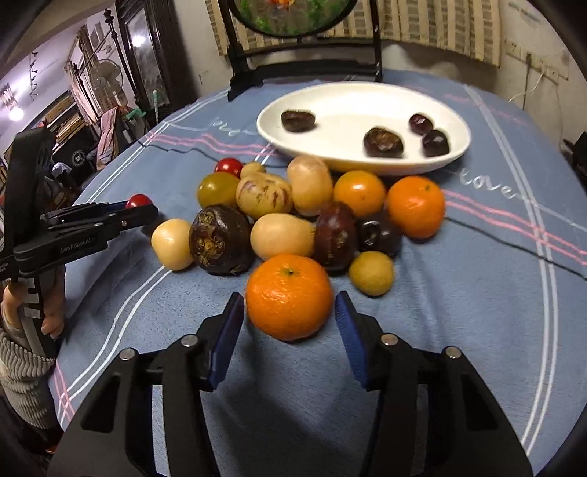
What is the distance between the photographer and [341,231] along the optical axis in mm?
120

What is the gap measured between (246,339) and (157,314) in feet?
0.248

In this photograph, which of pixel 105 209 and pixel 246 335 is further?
pixel 105 209

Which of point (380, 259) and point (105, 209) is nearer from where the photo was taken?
point (380, 259)

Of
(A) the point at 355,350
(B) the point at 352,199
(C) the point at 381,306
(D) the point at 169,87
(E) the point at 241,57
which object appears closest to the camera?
(A) the point at 355,350

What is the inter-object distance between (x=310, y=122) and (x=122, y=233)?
0.258 m

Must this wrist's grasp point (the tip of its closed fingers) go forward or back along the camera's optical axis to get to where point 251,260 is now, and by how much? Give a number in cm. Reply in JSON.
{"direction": "forward", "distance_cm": 2.2}

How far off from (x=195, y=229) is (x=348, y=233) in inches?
3.76

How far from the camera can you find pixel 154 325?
0.134 metres

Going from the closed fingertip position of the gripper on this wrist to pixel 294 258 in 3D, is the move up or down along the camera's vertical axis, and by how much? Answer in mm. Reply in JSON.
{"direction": "up", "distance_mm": 27}

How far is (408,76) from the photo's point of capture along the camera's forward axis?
389 mm

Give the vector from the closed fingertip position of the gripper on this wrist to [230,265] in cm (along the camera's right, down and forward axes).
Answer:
(-4.1, -2.0, 1.3)

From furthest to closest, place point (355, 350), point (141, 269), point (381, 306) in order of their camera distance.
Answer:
point (141, 269) > point (381, 306) > point (355, 350)

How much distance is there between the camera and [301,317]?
9.8 centimetres

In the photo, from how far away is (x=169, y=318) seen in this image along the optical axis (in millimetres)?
137

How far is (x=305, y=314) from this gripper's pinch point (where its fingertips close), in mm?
31

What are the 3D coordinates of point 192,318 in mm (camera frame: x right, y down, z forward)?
(-66, 53, 134)

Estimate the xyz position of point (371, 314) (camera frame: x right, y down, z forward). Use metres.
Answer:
(0.046, 0.043, 0.118)

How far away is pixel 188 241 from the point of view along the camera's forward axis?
145mm

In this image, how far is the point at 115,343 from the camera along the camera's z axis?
126 millimetres

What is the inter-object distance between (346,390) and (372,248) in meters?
0.083

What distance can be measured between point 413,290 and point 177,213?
0.218 metres

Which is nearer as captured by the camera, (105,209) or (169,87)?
(105,209)

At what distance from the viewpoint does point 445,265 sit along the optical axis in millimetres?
124

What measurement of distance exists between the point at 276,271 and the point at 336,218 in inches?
1.78

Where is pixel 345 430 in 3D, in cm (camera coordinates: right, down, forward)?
(2.7, 9.3, 7.9)

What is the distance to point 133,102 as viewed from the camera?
4.501ft
